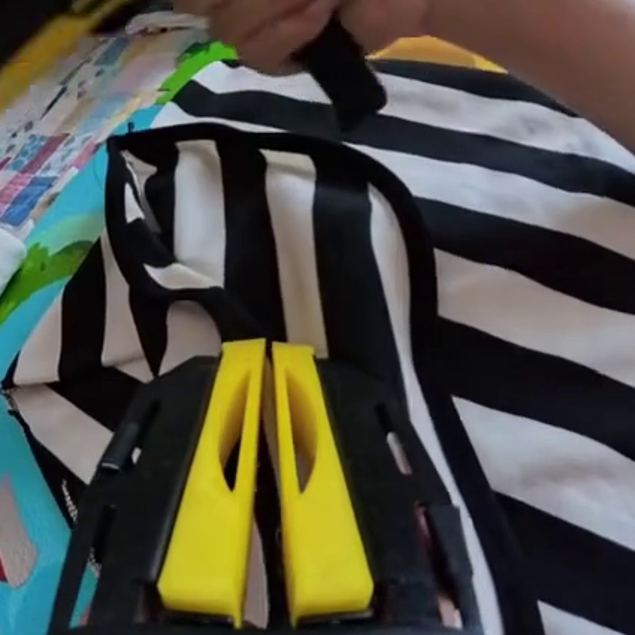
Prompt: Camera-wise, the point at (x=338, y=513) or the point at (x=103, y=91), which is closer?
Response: The point at (x=338, y=513).

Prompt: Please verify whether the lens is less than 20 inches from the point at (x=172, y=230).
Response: Yes.

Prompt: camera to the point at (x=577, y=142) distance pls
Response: 9.1 inches.

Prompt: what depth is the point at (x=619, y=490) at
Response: 5.6 inches.

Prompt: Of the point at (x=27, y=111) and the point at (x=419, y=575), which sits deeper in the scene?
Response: The point at (x=27, y=111).

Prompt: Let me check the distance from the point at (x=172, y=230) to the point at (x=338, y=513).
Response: 9.5 inches.

